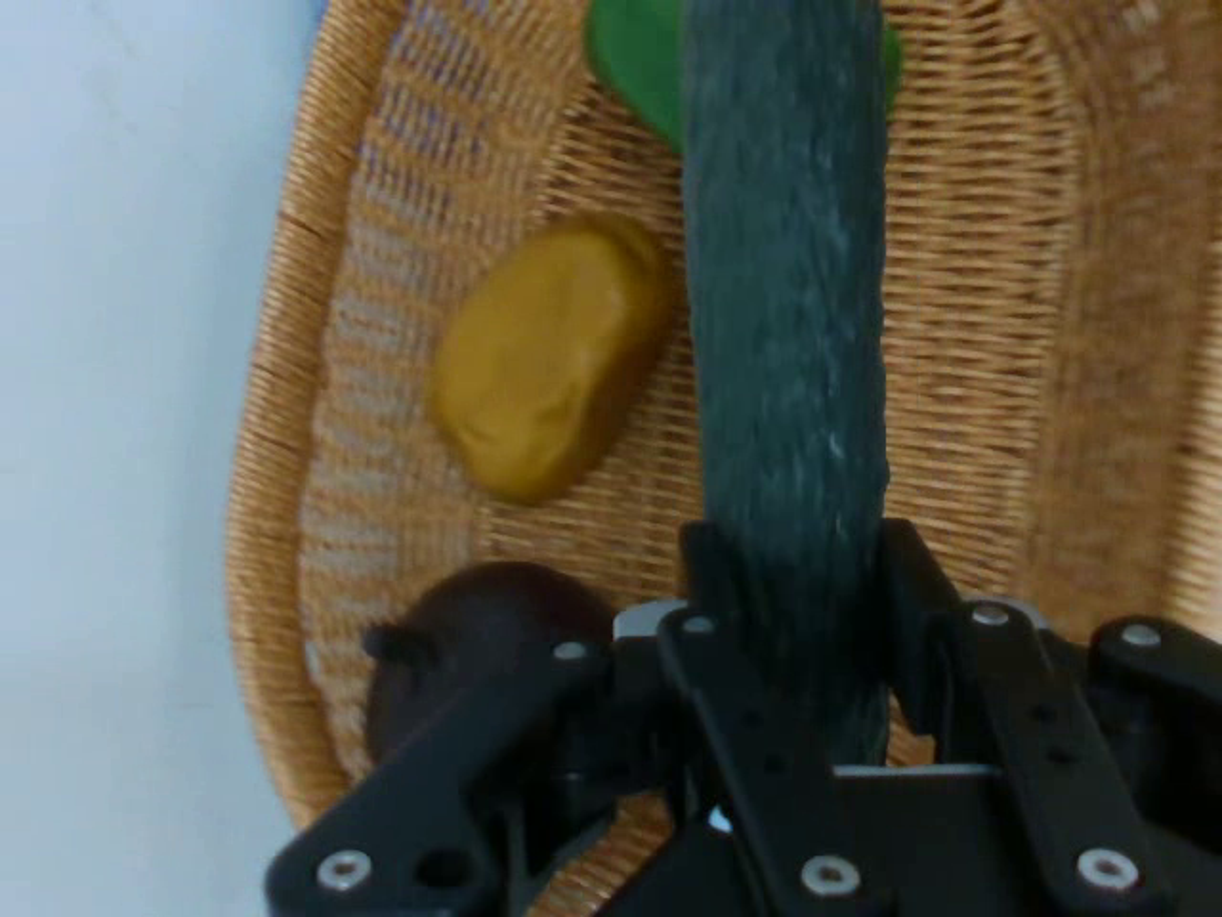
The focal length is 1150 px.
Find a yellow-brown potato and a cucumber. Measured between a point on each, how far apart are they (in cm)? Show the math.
Yellow-brown potato: at (550, 362), depth ≈ 30.1 cm
Cucumber: at (787, 325), depth ≈ 17.6 cm
Offset in the image plane ≈ 4.3 cm
Depth offset = 30.1 − 17.6 = 12.5 cm
Distance = √(offset in the image plane² + depth offset²) = √(4.3² + 12.5²) = 13.2 cm
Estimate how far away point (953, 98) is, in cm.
29.8
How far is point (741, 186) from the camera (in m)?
0.18
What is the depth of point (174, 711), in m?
0.38
